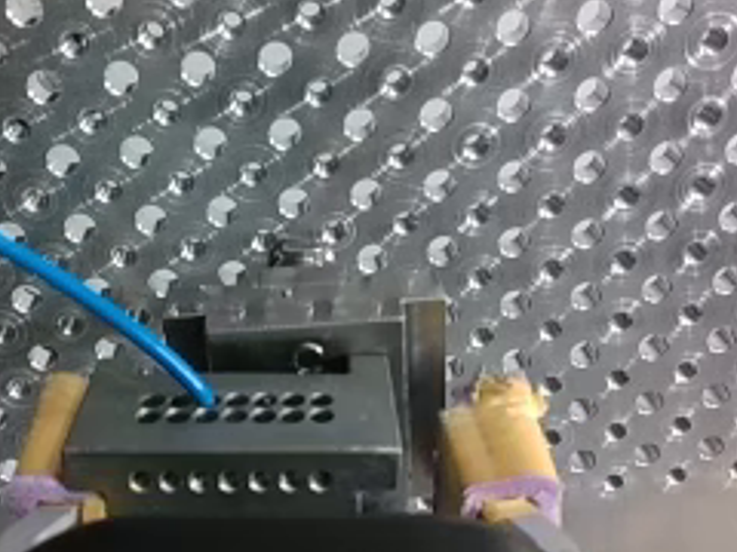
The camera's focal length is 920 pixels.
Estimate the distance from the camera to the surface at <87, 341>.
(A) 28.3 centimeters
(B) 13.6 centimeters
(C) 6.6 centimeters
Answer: A
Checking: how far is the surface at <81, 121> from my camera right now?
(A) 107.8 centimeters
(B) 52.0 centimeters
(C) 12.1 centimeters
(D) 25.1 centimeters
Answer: D
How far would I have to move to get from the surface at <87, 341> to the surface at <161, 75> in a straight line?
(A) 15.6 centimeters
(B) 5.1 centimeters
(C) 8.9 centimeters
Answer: C
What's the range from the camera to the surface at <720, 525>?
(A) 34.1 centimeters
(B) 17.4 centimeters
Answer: A
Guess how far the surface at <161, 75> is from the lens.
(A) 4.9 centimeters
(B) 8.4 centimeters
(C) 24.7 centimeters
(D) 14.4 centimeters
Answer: C
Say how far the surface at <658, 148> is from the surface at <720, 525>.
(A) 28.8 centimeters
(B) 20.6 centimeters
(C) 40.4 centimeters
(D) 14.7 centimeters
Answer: D
